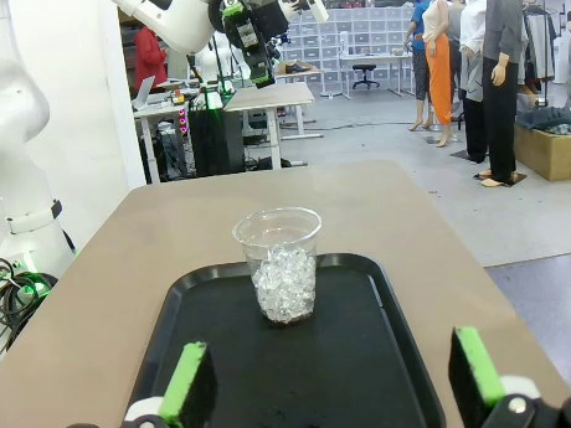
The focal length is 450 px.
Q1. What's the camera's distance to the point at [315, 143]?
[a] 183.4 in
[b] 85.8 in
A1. [a]

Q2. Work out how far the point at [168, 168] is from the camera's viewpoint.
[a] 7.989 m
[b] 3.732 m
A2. [b]

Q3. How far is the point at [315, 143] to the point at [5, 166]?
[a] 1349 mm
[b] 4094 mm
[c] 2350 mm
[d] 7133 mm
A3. [b]

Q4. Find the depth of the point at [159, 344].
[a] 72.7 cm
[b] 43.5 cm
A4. [b]

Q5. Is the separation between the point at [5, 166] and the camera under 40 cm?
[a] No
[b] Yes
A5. [a]

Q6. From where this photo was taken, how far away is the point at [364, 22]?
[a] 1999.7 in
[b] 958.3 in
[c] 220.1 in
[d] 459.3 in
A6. [c]

